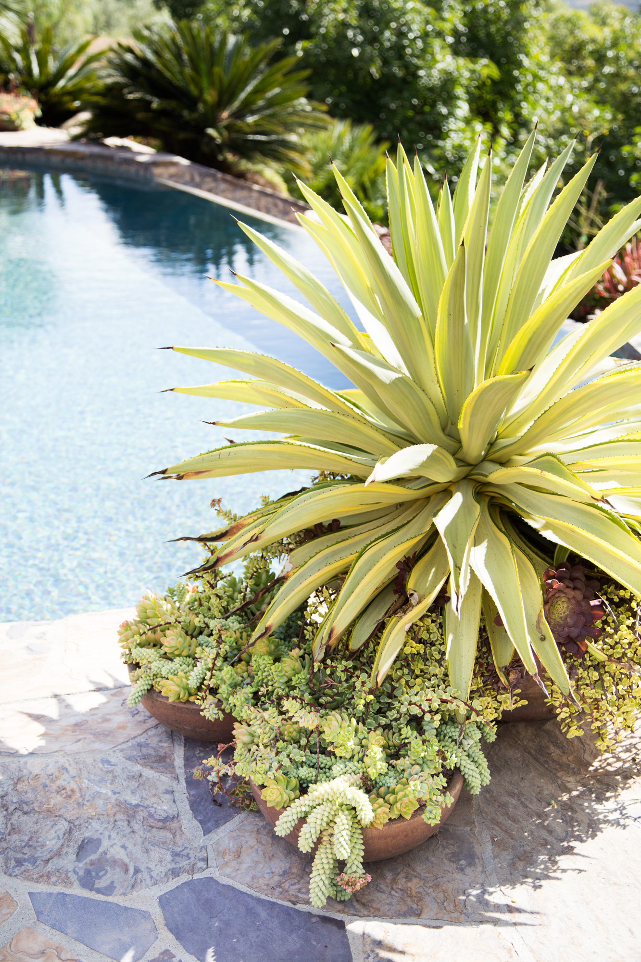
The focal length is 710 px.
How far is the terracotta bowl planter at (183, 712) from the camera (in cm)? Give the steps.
Edges: (141, 703), (232, 732)
Real size ≈ 29.0 cm
Size in the image = sqrt((232 - 141)^2 + (732 - 703)^2) = 96 px
Distance from the camera = focal length * real size / size in the image = 710 * 29.0 / 96 = 214.5 cm
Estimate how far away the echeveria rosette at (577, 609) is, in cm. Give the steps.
Edges: (564, 561), (581, 658)
Real size ≈ 26.1 cm
Size in the image = sqrt((581 - 564)^2 + (658 - 561)^2) = 98 px
Distance from the camera = focal length * real size / size in the image = 710 * 26.1 / 98 = 189.1 cm
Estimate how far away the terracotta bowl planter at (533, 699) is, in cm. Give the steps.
Edges: (501, 712), (555, 711)
Real size ≈ 16.9 cm
Size in the image = sqrt((555 - 501)^2 + (712 - 711)^2) = 54 px
Distance from the camera = focal length * real size / size in the image = 710 * 16.9 / 54 = 222.2 cm
